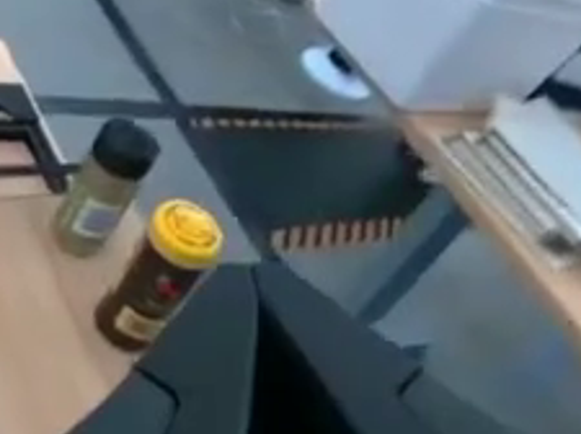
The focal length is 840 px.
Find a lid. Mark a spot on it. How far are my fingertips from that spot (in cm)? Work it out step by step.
Where the fingertips would meet: at (253, 302), depth ~ 10.9 cm
Lid: at (184, 231), depth ~ 54.2 cm
Ahead = object depth - fingertip depth = 54.2 - 10.9 = 43.3 cm
Right of the fingertips ~ -0.2 cm
Down from the fingertips ~ 2.8 cm
Total distance = sqrt(ahead**2 + right**2 + down**2) = sqrt(43.3**2 + (-0.2)**2 + 2.8**2) = 43.4 cm
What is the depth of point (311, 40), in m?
3.530
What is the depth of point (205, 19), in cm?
323.9
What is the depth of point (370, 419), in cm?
6.5
